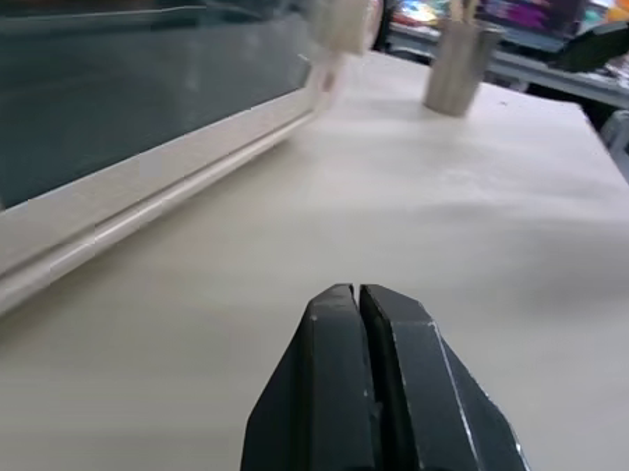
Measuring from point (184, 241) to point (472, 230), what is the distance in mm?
160

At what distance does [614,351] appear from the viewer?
231 mm

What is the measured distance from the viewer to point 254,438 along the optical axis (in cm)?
6.6

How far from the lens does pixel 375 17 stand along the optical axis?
13.80 inches

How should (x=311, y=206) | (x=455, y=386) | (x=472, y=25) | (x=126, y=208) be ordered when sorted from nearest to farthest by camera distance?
(x=455, y=386) → (x=126, y=208) → (x=311, y=206) → (x=472, y=25)

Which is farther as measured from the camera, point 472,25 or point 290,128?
point 472,25

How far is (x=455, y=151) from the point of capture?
421 mm

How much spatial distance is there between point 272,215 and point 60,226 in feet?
0.41

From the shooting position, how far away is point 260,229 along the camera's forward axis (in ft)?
0.84

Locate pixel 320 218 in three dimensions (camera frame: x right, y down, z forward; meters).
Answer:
(0.003, -0.009, 0.279)

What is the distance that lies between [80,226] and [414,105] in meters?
0.40

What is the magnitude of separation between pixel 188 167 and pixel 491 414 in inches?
6.79

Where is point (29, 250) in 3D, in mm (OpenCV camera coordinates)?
(-77, 4, 148)

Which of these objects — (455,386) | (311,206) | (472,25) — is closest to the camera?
(455,386)

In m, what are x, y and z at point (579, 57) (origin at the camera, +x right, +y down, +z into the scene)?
(0.172, -0.116, 0.361)

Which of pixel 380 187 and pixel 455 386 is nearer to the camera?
pixel 455 386

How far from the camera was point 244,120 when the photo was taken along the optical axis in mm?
253

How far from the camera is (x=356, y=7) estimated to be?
0.33 meters

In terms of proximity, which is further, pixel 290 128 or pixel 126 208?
pixel 290 128

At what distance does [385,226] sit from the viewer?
0.29 meters

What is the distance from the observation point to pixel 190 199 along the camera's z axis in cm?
26.5

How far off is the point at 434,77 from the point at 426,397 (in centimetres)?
49.1

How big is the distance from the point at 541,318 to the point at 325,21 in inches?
7.73
